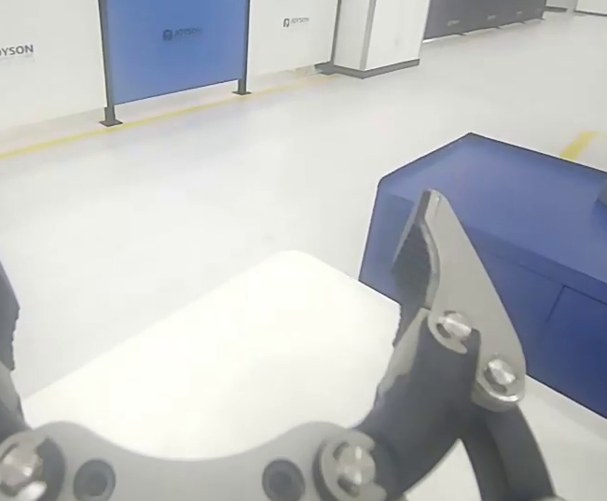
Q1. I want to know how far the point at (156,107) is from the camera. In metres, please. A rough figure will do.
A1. The point at (156,107) is at a depth of 3.58 m.

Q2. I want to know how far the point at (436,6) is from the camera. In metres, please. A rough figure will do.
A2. The point at (436,6) is at a depth of 5.65 m.

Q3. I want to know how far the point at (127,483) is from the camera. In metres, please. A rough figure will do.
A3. The point at (127,483) is at a depth of 0.06 m.

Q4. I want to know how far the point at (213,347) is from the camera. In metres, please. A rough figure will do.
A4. The point at (213,347) is at a depth of 0.69 m.

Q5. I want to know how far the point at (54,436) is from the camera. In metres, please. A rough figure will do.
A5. The point at (54,436) is at a depth of 0.06 m.

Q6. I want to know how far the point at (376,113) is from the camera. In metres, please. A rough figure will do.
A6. The point at (376,113) is at a depth of 3.67 m.

